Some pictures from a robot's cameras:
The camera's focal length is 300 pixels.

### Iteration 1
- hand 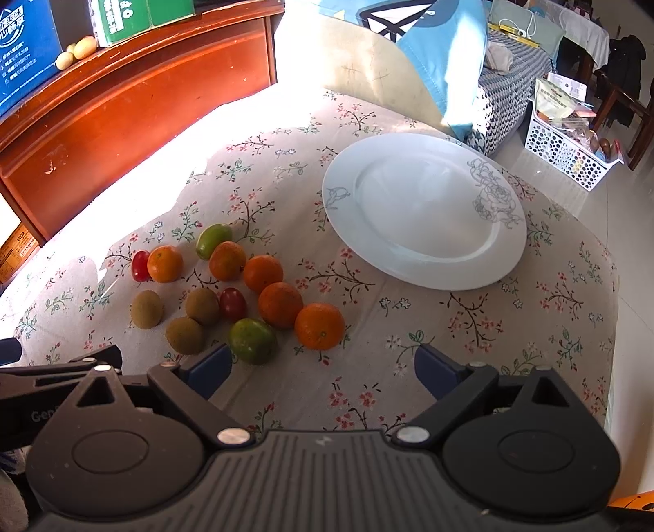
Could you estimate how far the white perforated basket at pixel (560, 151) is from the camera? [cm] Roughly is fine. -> 82
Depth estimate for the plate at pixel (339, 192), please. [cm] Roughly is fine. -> 27

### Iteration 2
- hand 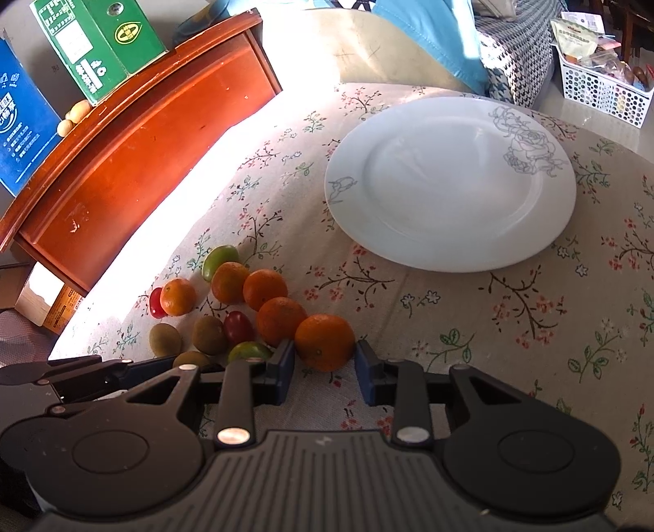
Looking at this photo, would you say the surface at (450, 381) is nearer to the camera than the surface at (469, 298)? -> Yes
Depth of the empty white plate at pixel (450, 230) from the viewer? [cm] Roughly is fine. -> 19
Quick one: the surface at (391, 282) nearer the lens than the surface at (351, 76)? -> Yes

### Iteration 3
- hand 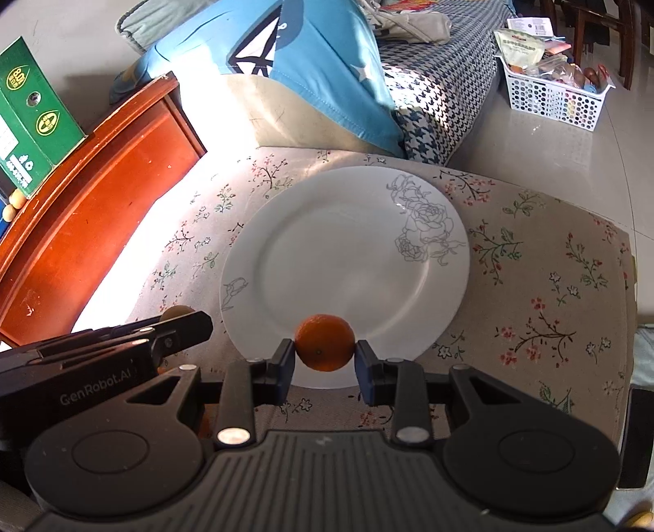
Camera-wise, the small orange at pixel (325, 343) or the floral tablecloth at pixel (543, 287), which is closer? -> small orange
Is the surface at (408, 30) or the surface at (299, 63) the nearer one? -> surface at (299, 63)

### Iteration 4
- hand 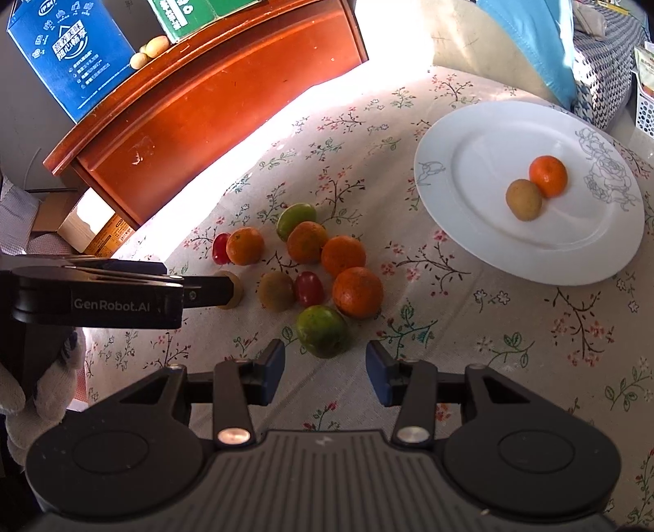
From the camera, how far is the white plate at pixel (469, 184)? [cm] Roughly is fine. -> 21
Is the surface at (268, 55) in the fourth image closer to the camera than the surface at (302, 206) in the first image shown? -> No
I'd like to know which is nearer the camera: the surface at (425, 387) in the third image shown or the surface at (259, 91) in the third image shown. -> surface at (425, 387) in the third image shown
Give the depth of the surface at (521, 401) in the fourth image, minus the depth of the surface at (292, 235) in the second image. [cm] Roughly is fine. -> -18
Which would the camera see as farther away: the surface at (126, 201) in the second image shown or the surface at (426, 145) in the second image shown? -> surface at (126, 201) in the second image shown
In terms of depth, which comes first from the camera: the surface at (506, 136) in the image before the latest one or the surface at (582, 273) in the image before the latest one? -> surface at (582, 273) in the image before the latest one
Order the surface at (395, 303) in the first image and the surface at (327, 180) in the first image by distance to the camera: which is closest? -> surface at (395, 303) in the first image
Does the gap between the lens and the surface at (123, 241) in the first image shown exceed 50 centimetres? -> No
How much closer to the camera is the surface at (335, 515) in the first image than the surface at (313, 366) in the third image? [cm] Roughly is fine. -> 11
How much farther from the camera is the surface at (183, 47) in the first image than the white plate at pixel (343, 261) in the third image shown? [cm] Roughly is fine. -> 4
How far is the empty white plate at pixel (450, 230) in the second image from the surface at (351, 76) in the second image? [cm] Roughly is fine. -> 30
